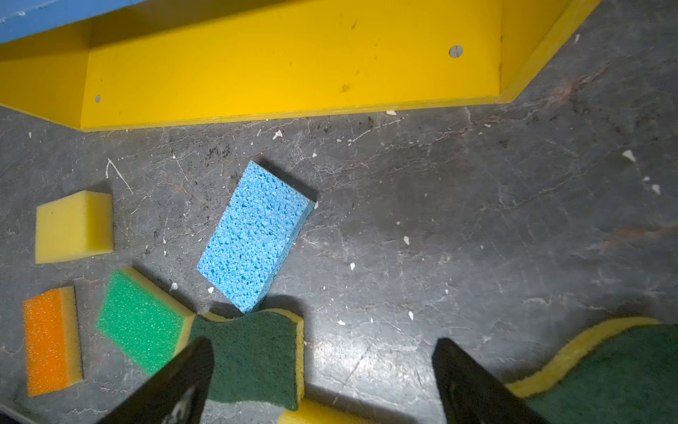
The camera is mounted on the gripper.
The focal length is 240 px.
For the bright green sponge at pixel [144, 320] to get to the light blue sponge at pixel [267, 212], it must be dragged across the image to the right.
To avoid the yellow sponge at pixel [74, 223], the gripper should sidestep right.
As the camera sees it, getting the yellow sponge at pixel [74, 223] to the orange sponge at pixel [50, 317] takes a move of 5.2 centimetres left, 11.4 centimetres down and 1.9 centimetres forward.
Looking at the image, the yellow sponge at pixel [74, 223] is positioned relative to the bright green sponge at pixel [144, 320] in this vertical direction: up.
